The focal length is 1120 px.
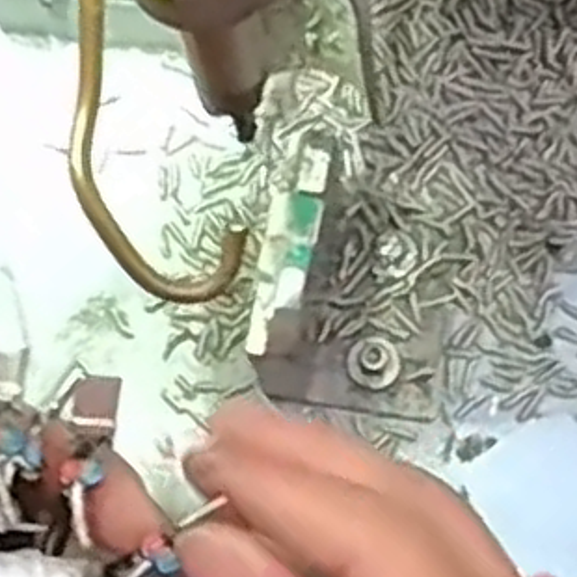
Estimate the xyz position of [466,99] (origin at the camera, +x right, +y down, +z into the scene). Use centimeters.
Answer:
(4.5, -4.7, 28.1)

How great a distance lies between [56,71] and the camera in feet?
0.98

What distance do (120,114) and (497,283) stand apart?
105mm

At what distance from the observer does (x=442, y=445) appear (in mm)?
255

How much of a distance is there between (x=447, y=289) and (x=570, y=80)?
64mm

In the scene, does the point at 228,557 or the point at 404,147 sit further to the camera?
the point at 404,147

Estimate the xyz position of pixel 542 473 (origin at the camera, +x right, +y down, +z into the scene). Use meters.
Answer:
(0.058, 0.042, 0.252)

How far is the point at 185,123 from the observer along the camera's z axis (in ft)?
0.94

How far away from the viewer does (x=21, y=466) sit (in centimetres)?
20.5

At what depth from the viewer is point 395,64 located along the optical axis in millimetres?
287

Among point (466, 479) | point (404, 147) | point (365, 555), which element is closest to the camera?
point (365, 555)

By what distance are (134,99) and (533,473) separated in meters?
0.14

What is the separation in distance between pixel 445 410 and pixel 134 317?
7.8 centimetres

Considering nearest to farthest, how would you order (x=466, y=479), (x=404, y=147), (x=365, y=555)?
(x=365, y=555) < (x=466, y=479) < (x=404, y=147)

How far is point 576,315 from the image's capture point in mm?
262

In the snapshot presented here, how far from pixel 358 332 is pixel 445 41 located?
8.1cm

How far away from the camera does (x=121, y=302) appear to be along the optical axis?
0.902 feet

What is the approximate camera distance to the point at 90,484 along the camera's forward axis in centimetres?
20.5

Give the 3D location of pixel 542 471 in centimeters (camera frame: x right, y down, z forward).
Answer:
(5.8, 4.2, 25.2)

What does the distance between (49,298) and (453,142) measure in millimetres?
106

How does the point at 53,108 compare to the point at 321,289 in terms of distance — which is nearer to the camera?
the point at 321,289

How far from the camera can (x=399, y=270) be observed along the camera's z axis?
26.7 cm

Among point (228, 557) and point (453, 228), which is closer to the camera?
point (228, 557)
